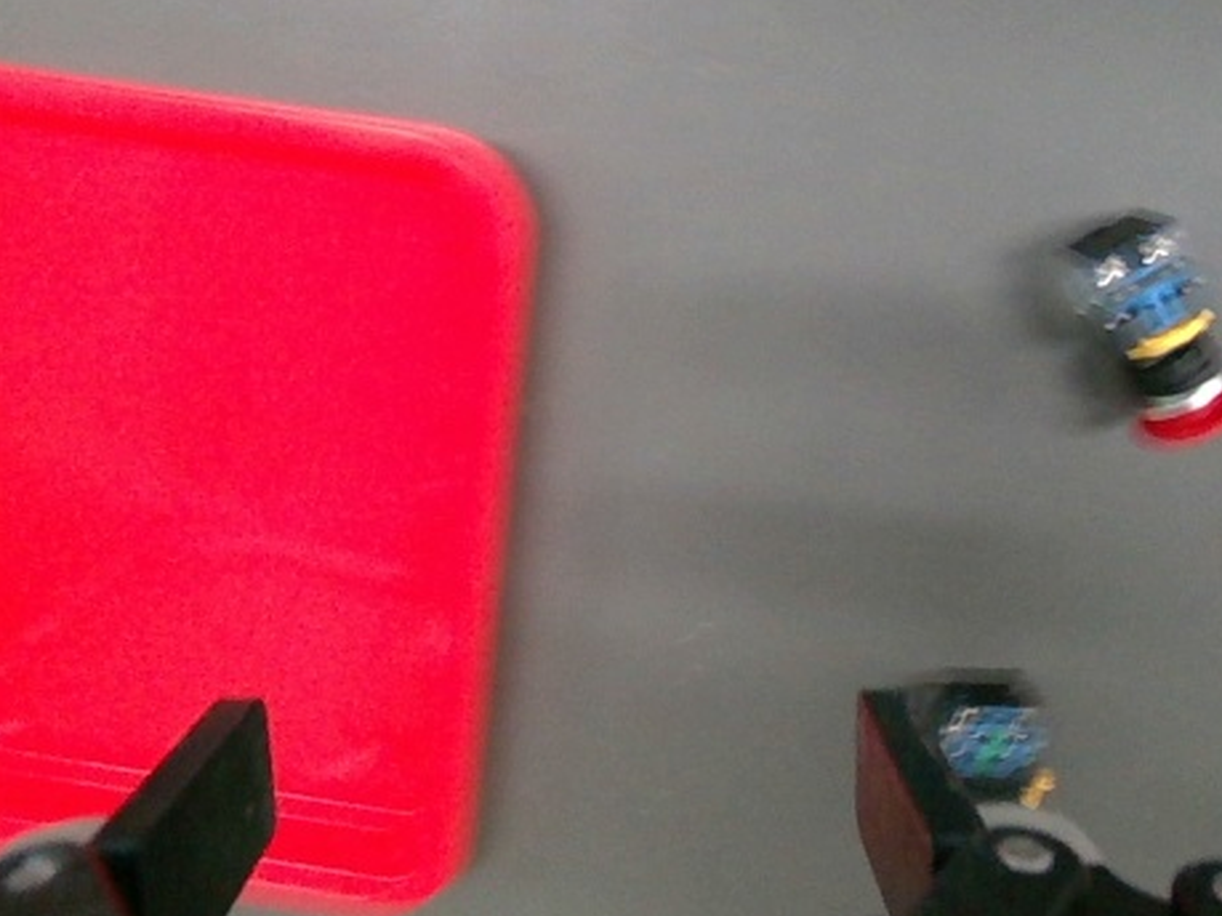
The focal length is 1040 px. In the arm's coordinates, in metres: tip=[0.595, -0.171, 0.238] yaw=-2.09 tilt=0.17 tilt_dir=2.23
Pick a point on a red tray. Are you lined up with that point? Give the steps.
Red tray: pixel (161, 360)
Where the gripper would land: (647, 382)
Offset right in the image ≈ -0.192 m
Offset up in the image ≈ 0.010 m
Image right, in the arm's axes = (cos(yaw), sin(yaw)) = (cos(-2.09), sin(-2.09)) = (-0.496, -0.868)
Image up, in the arm's axes = (-sin(yaw), cos(yaw)) = (0.868, -0.496)
Move = offset right × image right + offset up × image up = -0.192 × (-0.496, -0.868) + 0.010 × (0.868, -0.496) = (0.104, 0.162) m
Target = tip + move = (0.595, -0.171) + (0.104, 0.162) = (0.699, -0.009) m
Distance to move = √(0.104² + 0.162²) = 0.193 m
Lined up (within 0.02 m)? 0.193 ≥ 0.02, so no
